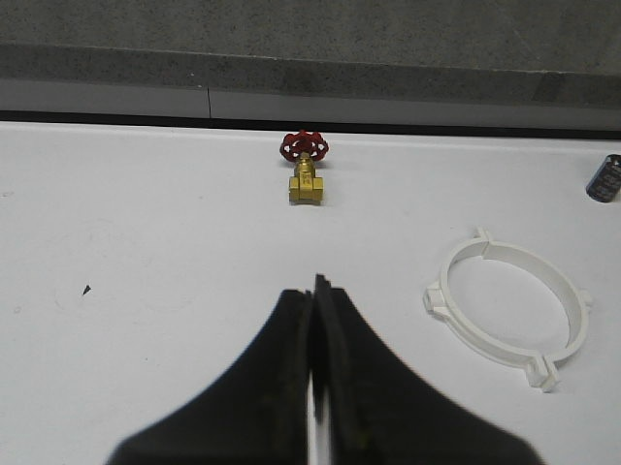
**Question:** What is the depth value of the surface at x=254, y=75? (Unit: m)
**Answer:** Looks like 0.518 m.

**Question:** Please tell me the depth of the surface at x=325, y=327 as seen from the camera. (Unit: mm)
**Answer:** Its depth is about 99 mm.

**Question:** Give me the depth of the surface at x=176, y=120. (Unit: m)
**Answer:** 0.568 m from the camera.

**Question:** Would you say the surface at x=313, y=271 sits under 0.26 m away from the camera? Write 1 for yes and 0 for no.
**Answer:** 0

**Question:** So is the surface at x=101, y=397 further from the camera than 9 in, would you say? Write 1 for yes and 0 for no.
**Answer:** 1

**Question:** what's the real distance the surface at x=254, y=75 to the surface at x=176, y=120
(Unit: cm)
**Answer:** Approximately 11.8 cm.

